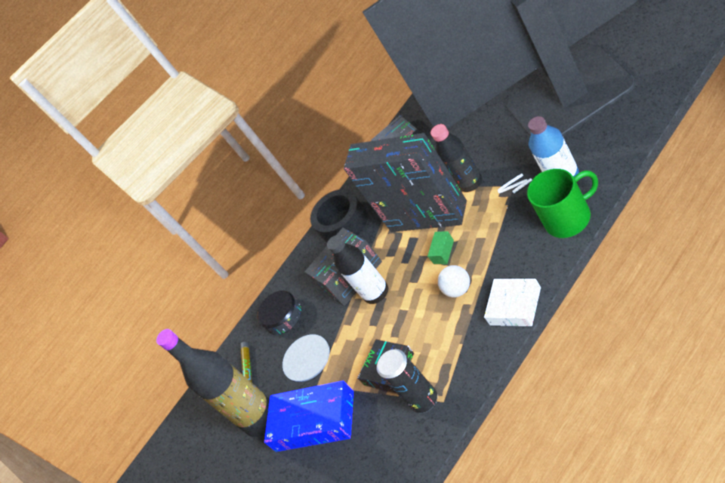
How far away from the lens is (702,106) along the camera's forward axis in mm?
2860

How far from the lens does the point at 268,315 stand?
6.322ft

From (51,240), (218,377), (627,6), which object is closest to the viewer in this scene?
(218,377)

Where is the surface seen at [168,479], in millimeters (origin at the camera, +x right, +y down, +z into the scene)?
(-362, 445, 1848)

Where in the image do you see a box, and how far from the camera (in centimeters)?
(513, 302), 168.5 centimeters

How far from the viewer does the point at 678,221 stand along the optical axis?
8.758 ft

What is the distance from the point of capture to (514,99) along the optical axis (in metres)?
1.995

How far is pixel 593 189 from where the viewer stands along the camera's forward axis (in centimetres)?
174.2

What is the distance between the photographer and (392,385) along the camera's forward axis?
1.603 m

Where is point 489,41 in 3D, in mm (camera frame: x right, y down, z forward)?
(230, -363, 1791)

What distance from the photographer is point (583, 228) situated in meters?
1.740

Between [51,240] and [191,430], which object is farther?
[51,240]

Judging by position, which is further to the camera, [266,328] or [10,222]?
[10,222]

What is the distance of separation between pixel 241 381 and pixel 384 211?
428mm

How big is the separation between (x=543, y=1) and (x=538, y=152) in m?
0.267

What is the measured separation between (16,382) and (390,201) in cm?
222.4

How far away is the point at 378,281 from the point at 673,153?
1331mm

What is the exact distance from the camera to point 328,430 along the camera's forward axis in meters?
1.692
